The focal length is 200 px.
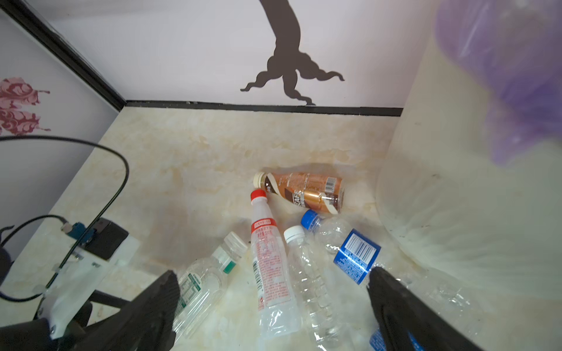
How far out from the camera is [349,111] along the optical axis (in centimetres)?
46.0

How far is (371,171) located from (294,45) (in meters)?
0.279

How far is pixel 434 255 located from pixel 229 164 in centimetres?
37.2

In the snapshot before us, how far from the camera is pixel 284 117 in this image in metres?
0.476

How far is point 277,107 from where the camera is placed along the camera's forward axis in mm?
512

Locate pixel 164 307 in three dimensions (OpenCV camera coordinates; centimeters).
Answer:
(-4.6, 5.6, 8.3)

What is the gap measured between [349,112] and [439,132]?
33.5 cm

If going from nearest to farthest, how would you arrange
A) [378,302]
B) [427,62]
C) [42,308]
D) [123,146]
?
[378,302] → [427,62] → [42,308] → [123,146]

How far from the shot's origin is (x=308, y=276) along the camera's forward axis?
12.22 inches

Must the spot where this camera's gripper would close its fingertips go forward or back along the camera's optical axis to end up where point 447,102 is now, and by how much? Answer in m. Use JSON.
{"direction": "forward", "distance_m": 0.032}

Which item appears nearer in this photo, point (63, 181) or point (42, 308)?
point (42, 308)

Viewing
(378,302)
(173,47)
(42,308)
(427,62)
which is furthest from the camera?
(173,47)

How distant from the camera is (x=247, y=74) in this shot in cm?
48.1

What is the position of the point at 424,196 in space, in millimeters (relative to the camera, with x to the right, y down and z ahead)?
(143, 26, 185)

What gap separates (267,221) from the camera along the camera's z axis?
0.321m

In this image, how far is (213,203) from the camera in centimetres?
40.6

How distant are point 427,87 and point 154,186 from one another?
50.9 centimetres

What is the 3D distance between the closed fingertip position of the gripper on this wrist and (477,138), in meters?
0.136

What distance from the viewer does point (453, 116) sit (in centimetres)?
12.4

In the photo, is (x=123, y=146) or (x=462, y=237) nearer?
(x=462, y=237)

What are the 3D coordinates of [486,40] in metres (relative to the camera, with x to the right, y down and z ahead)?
(0.098, -0.054, 0.090)

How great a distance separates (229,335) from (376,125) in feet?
1.446

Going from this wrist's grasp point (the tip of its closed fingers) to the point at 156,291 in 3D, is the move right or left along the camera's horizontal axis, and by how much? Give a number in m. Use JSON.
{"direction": "left", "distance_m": 0.046}

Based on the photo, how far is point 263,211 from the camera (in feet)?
1.108

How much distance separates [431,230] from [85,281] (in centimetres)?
34.7

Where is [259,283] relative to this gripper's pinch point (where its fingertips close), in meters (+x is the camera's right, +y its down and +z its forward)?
(-0.017, 0.102, 0.180)
